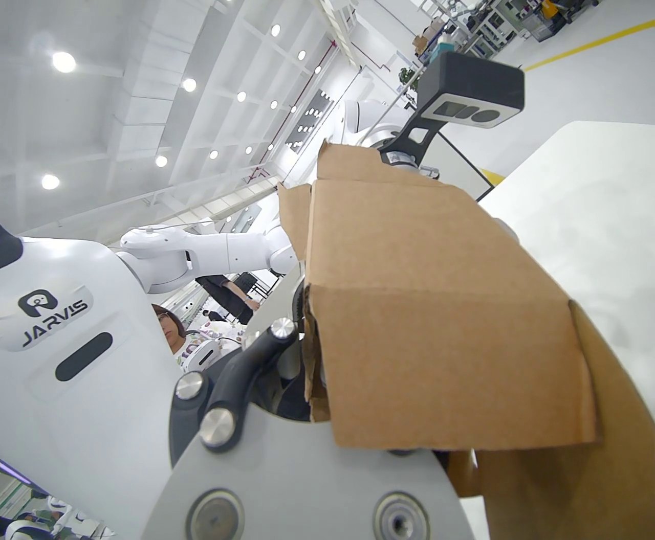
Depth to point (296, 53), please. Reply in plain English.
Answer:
The estimated depth of point (296, 53) from the camera is 5672 mm.
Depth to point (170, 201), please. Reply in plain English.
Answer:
The estimated depth of point (170, 201) from the camera is 5817 mm.
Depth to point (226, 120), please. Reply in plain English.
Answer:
The estimated depth of point (226, 120) from the camera is 5521 mm.
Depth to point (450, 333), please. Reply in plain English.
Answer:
The estimated depth of point (450, 333) from the camera is 64 mm.
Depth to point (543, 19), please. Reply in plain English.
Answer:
The estimated depth of point (543, 19) from the camera is 1876 mm.
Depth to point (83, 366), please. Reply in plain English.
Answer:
The estimated depth of point (83, 366) from the camera is 269 mm.
